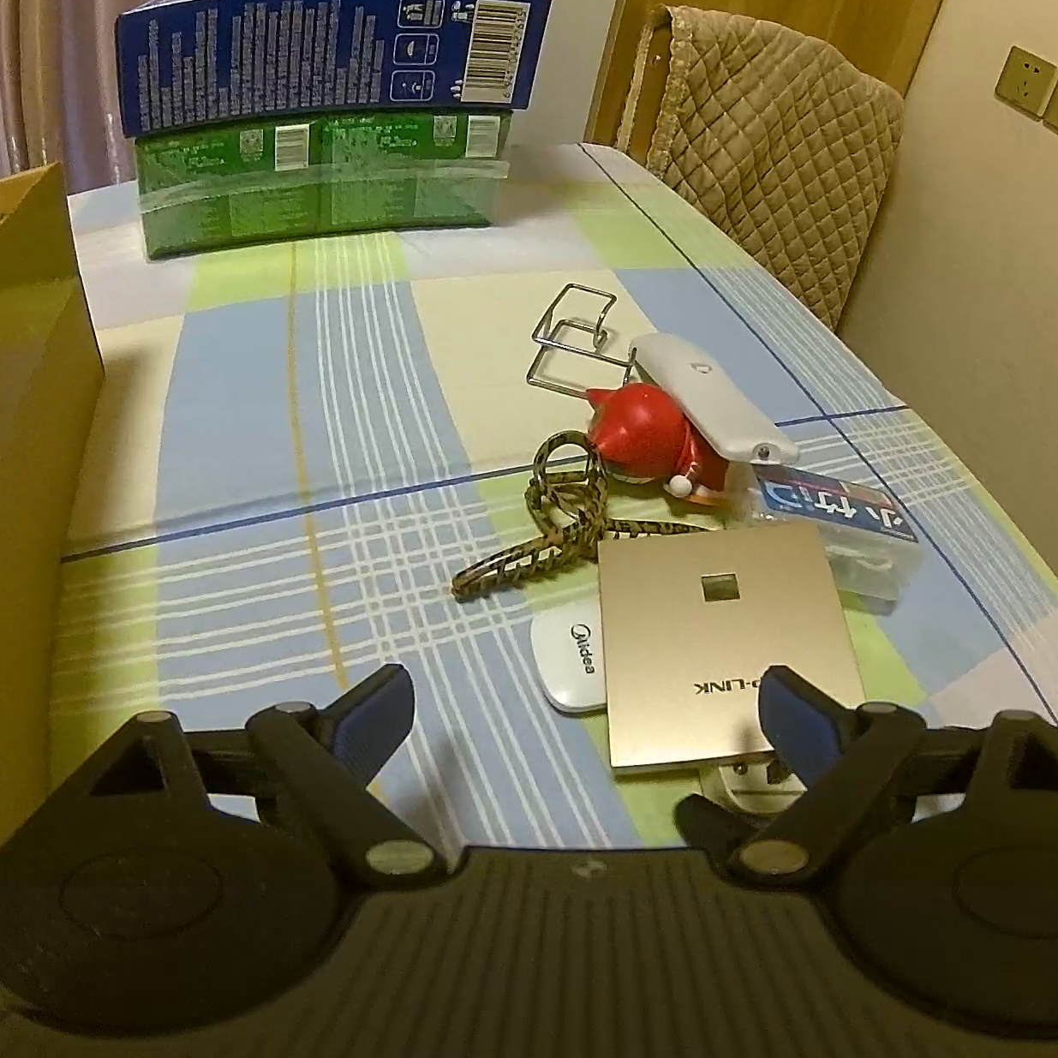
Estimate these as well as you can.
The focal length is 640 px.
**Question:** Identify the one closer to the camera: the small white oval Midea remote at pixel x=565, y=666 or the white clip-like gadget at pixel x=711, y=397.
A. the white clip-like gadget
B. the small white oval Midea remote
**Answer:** B

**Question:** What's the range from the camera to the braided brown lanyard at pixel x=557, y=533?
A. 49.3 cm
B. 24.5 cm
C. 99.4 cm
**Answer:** B

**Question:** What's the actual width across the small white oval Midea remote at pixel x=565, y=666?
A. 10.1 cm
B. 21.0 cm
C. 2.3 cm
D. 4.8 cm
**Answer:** C

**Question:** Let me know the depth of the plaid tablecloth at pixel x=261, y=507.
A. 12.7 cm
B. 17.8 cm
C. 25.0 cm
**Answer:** C

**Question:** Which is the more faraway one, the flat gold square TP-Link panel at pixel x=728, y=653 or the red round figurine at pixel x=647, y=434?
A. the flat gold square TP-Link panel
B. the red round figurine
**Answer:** B

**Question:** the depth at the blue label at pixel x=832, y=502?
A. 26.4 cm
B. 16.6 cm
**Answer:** A

